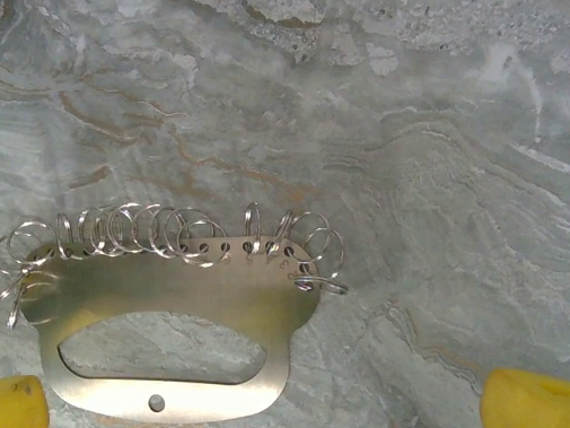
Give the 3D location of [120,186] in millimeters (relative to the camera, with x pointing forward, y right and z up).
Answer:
(211, -80, 13)

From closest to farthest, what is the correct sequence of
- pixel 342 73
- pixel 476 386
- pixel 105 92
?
1. pixel 476 386
2. pixel 342 73
3. pixel 105 92

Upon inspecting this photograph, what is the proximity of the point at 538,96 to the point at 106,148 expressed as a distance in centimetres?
19.3

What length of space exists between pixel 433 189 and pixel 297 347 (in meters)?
0.09

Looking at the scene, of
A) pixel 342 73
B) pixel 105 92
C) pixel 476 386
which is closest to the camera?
pixel 476 386

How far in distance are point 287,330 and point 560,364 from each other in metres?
0.11

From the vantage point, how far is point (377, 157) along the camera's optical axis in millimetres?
191

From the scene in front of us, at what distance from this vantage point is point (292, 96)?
0.20 meters

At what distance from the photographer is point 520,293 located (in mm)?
176

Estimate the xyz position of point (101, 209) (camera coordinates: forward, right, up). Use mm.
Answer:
(211, -90, 2)

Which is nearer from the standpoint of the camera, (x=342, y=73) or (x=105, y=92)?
(x=342, y=73)

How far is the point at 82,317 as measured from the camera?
0.677ft

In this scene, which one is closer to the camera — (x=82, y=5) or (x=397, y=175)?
(x=397, y=175)

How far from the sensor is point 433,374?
17.8cm

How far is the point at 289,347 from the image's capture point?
188 mm

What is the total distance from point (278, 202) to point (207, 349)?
73 mm

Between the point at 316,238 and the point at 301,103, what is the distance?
2.40 inches

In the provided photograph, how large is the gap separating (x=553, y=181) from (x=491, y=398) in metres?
0.12

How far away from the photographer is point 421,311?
18.1 cm

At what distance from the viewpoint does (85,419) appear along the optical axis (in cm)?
20.1

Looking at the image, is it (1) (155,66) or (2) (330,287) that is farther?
(1) (155,66)

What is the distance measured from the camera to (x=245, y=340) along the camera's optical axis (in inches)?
7.56

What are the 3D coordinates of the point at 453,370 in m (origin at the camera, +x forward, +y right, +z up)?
(0.177, 0.067, -0.063)
